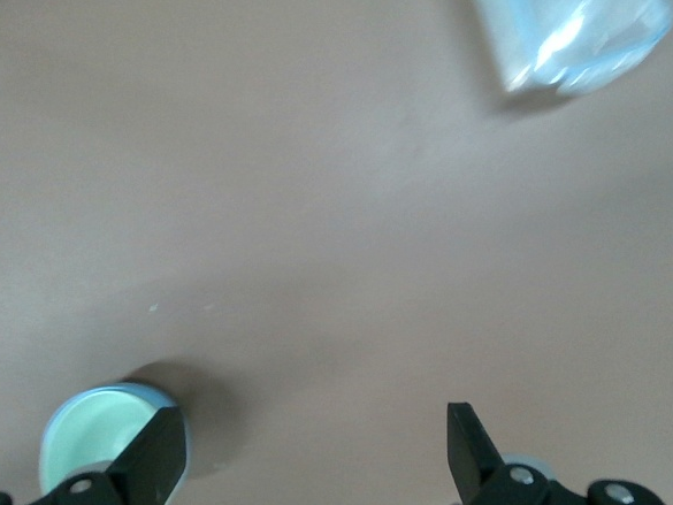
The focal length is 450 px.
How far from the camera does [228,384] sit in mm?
483

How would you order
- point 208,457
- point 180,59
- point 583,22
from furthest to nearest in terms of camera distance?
point 208,457 > point 180,59 > point 583,22

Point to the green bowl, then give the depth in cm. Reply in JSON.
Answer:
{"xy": [96, 433], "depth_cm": 44.6}

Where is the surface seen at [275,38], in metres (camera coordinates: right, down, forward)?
(-0.062, -0.218, 0.451)

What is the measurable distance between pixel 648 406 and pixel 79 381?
24.73 inches

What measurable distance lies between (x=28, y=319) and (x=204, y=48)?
0.337 metres

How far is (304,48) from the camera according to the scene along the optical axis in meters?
0.452

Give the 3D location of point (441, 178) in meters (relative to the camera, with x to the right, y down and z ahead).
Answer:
(0.110, -0.078, 0.466)

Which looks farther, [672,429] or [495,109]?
[672,429]

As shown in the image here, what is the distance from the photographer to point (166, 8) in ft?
1.469

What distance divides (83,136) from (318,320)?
308mm

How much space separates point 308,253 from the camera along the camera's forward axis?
47.2 centimetres

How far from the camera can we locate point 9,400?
0.481 m

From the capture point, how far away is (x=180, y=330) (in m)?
0.477

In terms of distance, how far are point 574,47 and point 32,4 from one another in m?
0.529

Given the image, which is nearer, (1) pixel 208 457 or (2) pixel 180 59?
(2) pixel 180 59

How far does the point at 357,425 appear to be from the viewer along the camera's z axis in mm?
488

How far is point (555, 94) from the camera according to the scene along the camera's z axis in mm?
459
